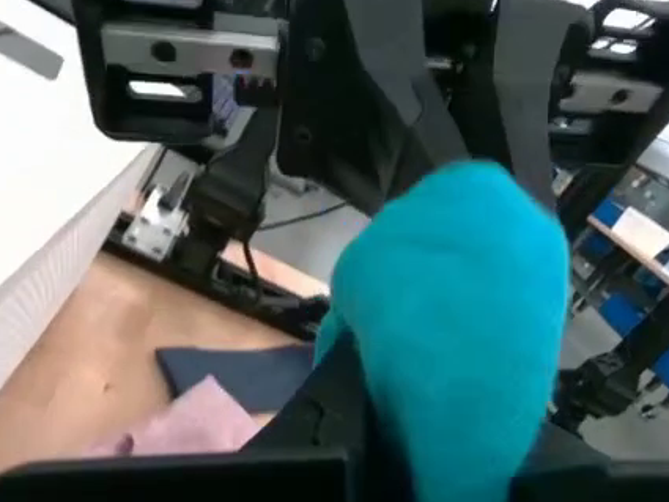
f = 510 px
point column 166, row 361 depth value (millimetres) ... 487
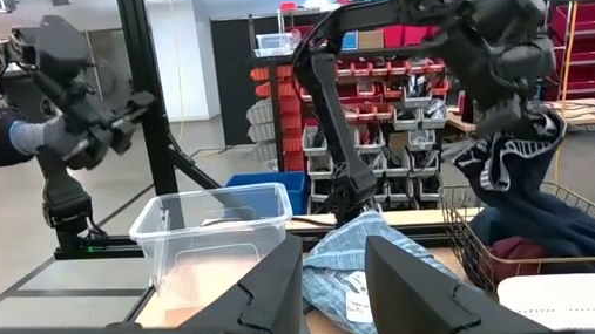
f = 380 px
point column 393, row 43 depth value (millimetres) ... 2282
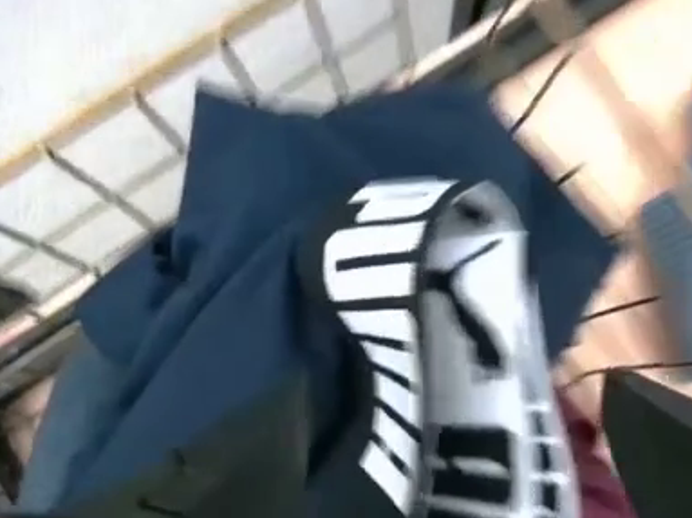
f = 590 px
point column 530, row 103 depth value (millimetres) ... 282
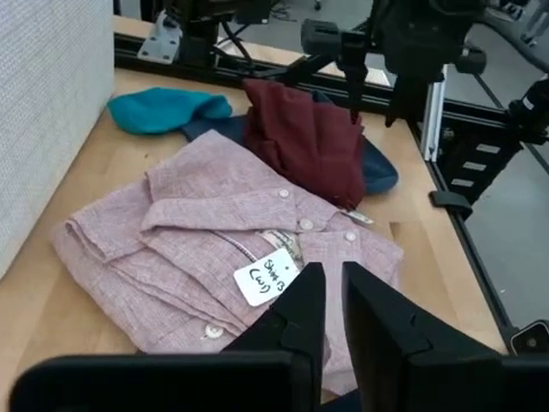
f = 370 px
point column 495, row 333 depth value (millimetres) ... 361
